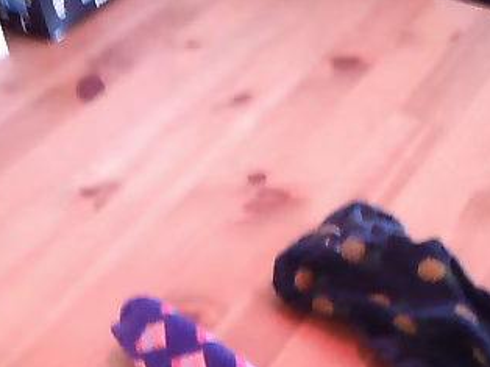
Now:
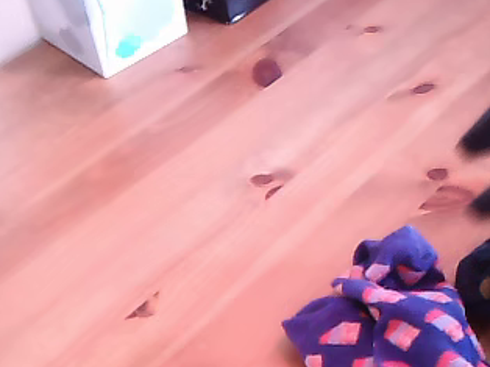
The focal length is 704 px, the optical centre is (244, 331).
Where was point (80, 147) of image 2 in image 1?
out of view
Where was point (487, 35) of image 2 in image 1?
[297, 47]
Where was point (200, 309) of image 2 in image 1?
[31, 324]
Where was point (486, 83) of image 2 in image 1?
[297, 92]
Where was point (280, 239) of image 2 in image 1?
[109, 249]
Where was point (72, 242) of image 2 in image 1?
out of view
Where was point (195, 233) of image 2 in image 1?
[24, 248]
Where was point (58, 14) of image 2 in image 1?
out of view
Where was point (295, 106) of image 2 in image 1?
[120, 120]
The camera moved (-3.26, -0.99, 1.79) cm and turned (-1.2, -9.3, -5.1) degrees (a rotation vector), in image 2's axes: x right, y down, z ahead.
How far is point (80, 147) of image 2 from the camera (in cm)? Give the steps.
Same point in image 1: out of view, so can't triangulate
Depth by eye ≈ 58.4 cm
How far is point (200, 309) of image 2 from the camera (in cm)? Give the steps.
Same point in image 1: (31, 324)
Lens distortion: small
With the camera's turn undone = (31, 324) rotated by (1.2, 9.3, 5.1) degrees = (153, 296)
Shift in x = 153 - 200 = -47 px
Pixels from centre = 153 - 244 = -91 px
Depth = (focal length * move right - pixels from centre * move ahead) / shift = (704 * (-3.26) - (-91) * 1.79) / (-47) = (-2295.04 - (-162.89)) / (-47) = -2132.15 / (-47) = 45.4 cm
